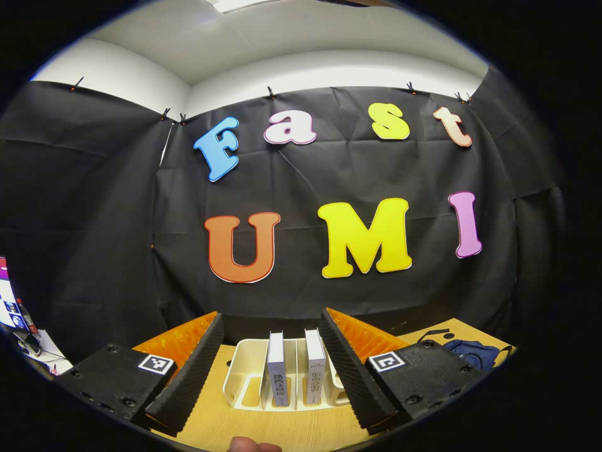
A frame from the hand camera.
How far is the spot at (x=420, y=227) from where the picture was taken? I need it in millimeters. 647 millimeters
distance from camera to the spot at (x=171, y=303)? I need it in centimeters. 61.0 centimeters
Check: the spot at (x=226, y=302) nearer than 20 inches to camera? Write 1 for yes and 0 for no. 0
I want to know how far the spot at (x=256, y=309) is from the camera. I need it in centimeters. 64.0 centimeters
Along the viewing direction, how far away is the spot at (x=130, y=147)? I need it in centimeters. 52.1 centimeters
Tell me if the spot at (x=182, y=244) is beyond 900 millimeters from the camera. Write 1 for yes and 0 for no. 0
